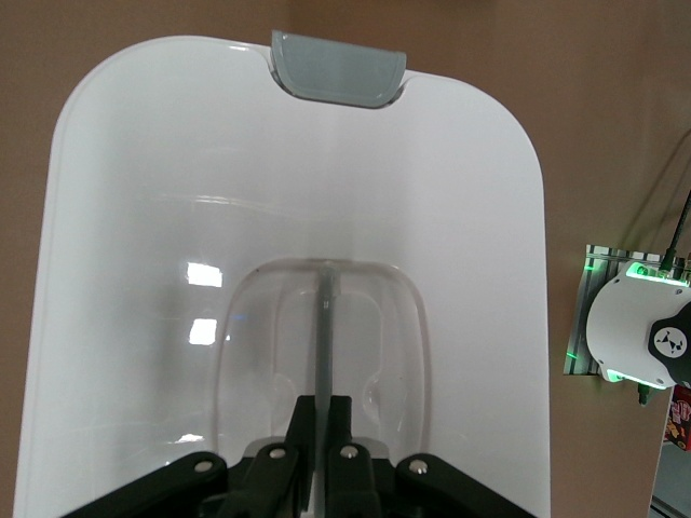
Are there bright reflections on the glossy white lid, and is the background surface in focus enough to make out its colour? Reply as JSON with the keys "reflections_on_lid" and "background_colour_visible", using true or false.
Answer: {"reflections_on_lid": true, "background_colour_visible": true}
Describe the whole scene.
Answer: A large glossy white container lid with rounded corners and a grey latch lies on a brown surface, with a black gripper reaching in from the bottom edge. To the right is a white and black device with green lights, mounted on a metal rail with a cable attached. Part of a dark red printed package shows near the right edge.
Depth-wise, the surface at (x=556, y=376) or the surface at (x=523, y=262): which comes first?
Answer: surface at (x=523, y=262)
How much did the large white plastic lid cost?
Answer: The photo can't tell us what the lid cost.
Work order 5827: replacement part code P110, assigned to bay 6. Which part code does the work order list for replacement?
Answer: The work order lists part code P110.
